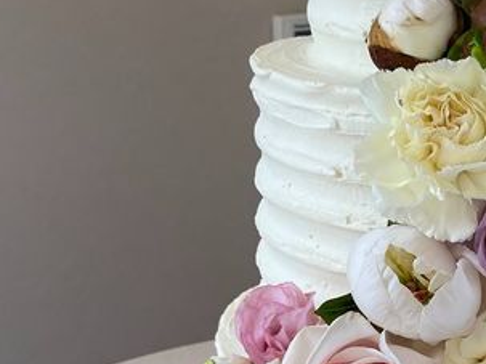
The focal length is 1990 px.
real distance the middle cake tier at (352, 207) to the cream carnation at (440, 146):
9.6 cm
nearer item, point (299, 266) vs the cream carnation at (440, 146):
the cream carnation at (440, 146)
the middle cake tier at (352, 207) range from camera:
82.0 cm
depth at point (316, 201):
83.1 cm
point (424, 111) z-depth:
73.8 cm
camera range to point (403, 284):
76.0 cm
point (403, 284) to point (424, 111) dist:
6.9 cm
